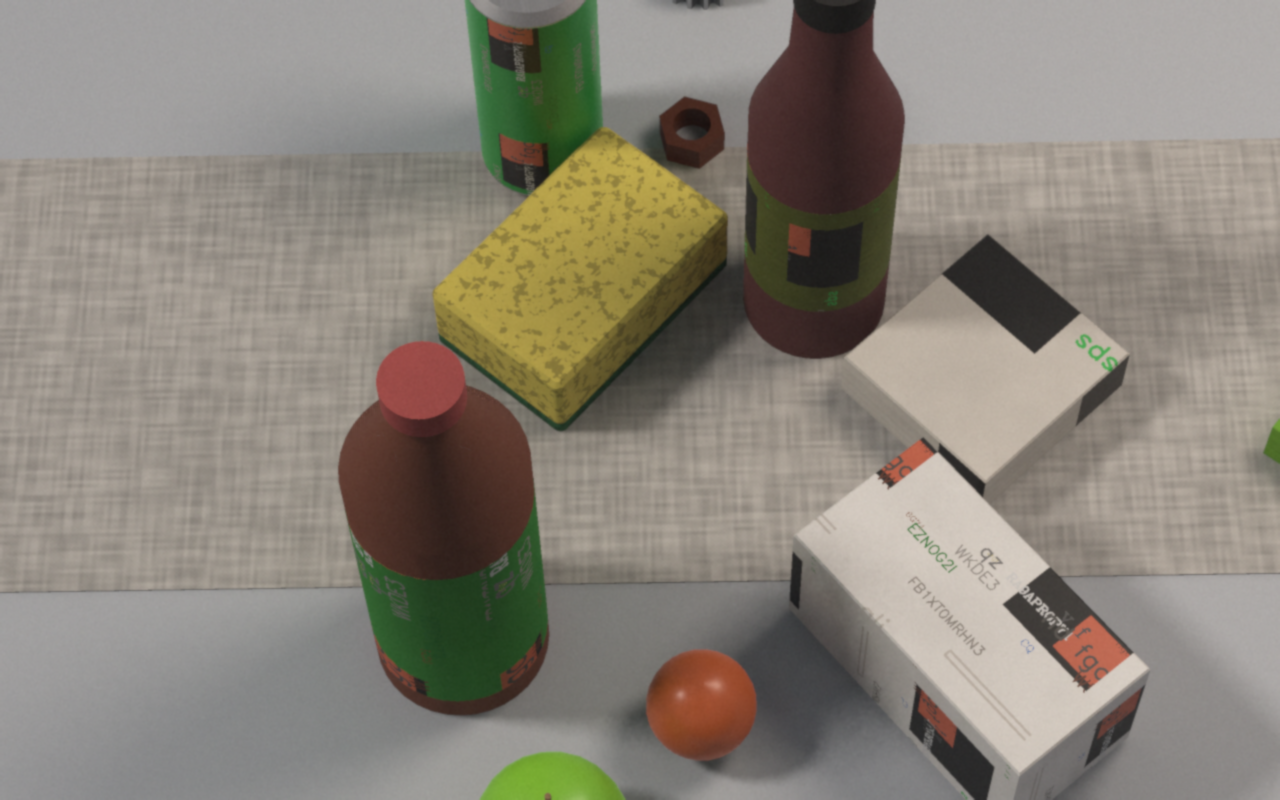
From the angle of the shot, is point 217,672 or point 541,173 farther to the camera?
point 541,173

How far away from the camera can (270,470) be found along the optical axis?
4.115 ft

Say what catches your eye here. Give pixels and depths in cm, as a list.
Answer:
- ball [701, 704]: 115.9 cm
- sponge [581, 278]: 124.9 cm

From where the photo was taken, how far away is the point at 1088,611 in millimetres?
1143

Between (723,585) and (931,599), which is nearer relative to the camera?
(931,599)

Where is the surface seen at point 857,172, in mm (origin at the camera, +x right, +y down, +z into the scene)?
(82, -86, 1152)

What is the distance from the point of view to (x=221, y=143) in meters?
1.331

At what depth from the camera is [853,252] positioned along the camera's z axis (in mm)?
1203

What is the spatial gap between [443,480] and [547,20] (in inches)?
9.10

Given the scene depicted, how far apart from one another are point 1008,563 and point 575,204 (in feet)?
0.807

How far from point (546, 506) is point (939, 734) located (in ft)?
0.633

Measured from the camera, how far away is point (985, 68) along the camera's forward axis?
52.88 inches

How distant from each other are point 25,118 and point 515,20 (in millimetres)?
263

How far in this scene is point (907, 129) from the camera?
132.9cm

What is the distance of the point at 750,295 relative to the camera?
126.4cm

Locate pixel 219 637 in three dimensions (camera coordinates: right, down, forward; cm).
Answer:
(-16.8, 9.5, 122.1)

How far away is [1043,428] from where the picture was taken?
1.226 metres
